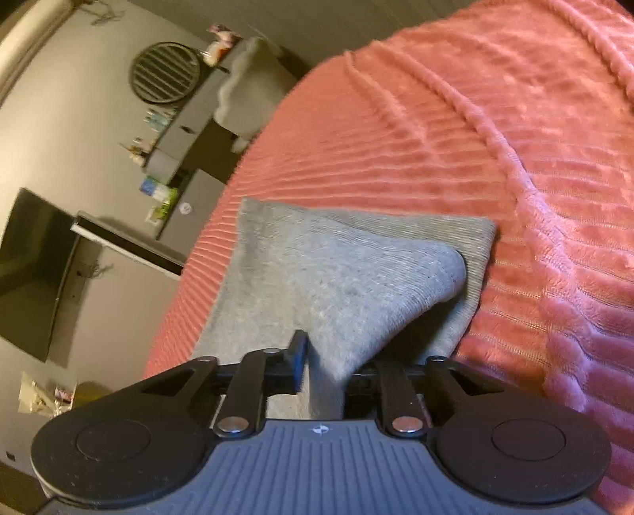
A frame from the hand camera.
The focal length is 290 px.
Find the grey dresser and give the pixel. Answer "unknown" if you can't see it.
186,134
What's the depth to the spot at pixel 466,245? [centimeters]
~13.3 cm
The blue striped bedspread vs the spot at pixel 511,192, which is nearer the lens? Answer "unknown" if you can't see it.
unknown
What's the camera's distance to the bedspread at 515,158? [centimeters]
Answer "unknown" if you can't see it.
~13.0 cm
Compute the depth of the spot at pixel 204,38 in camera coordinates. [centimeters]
~131.0 cm
